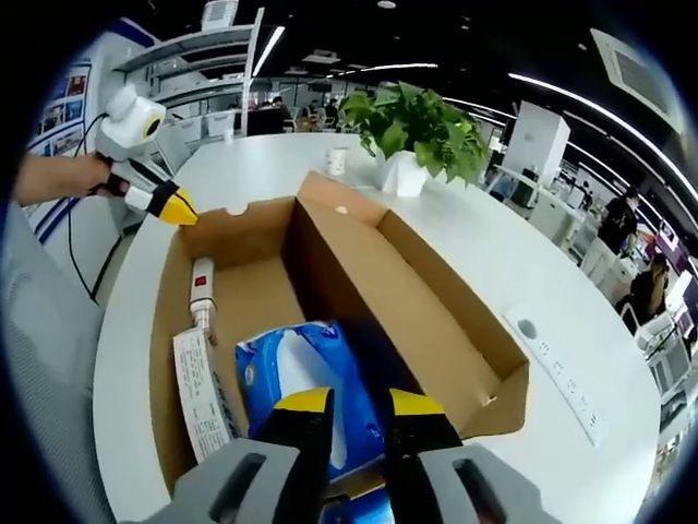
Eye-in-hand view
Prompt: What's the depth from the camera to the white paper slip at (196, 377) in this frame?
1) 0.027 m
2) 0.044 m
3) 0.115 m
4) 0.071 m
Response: 3

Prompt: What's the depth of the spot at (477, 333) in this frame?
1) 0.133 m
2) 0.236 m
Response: 2

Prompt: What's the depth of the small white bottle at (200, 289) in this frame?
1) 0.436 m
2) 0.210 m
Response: 2

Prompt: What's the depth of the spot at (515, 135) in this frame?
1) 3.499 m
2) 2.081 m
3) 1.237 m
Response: 1

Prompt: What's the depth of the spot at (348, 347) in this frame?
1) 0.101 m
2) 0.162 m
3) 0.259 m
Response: 2

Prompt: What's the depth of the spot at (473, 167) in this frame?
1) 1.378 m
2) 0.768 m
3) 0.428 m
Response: 3

